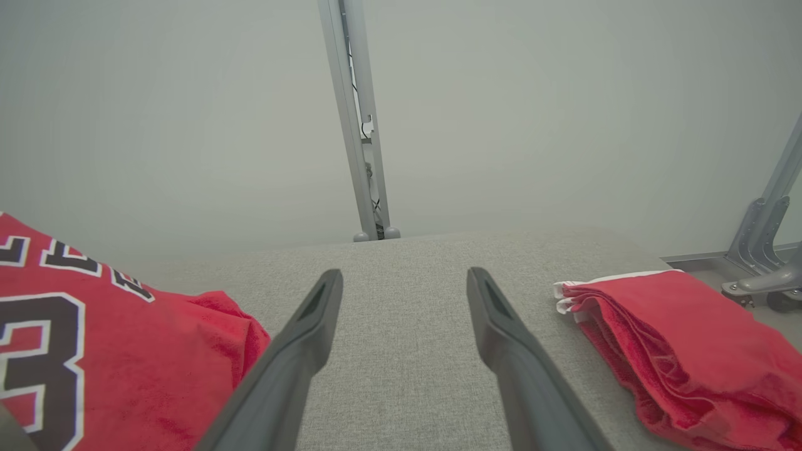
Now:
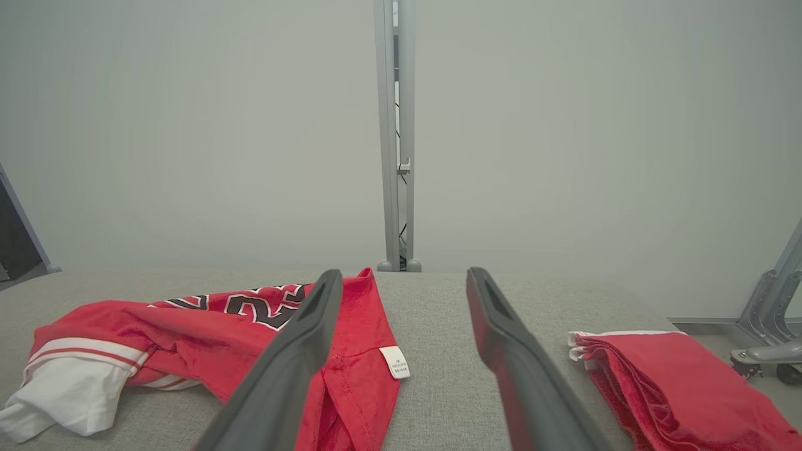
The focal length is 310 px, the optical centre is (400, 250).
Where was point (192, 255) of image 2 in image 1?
[154, 250]
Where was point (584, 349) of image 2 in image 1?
[572, 301]
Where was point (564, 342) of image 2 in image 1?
[550, 295]
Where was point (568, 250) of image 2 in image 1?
[551, 199]
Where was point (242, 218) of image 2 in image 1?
[199, 203]
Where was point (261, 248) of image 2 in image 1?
[226, 233]
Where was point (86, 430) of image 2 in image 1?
out of view
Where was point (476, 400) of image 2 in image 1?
[455, 371]
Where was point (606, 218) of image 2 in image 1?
[588, 160]
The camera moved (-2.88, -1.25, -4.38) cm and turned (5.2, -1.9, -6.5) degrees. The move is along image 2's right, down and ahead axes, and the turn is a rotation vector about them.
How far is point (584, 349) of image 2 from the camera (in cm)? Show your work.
Same point in image 1: (572, 301)
Lens distortion: small
With the camera's turn undone = (572, 301) rotated by (-5.2, 1.9, 6.5) degrees = (581, 352)
Shift in x = 581 − 584 = -3 px, too small to triangulate
Depth ≈ 29.3 cm
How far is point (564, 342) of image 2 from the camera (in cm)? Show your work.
Same point in image 1: (550, 295)
Lens distortion: small
With the camera's turn undone = (550, 295) rotated by (-5.2, 1.9, 6.5) degrees = (558, 343)
Shift in x = 558 − 564 = -6 px, too small to triangulate
Depth ≈ 34.3 cm
